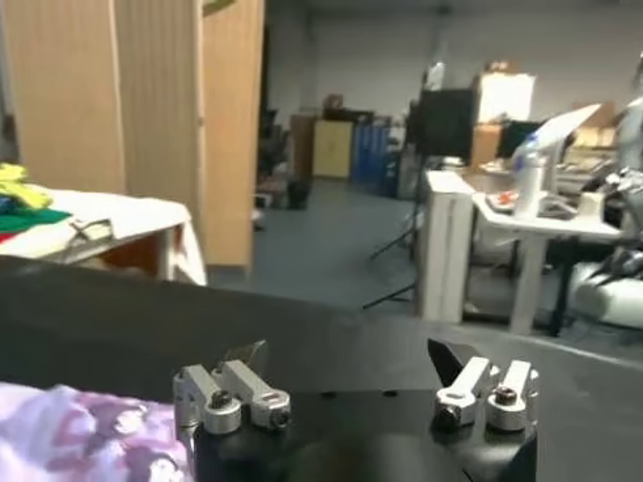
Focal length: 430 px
Prompt: the surface at (x=280, y=283) vs the surface at (x=369, y=34), which is further away
Answer in a sentence.
Response: As for the surface at (x=280, y=283) and the surface at (x=369, y=34), the farther away is the surface at (x=369, y=34).

Prompt: the surface at (x=309, y=219) vs the surface at (x=28, y=100), which is further away
Answer in a sentence.
Response: As for the surface at (x=309, y=219) and the surface at (x=28, y=100), the farther away is the surface at (x=309, y=219).

Prompt: the surface at (x=252, y=274) vs the surface at (x=397, y=62), which is further away
Answer in a sentence.
Response: As for the surface at (x=252, y=274) and the surface at (x=397, y=62), the farther away is the surface at (x=397, y=62).

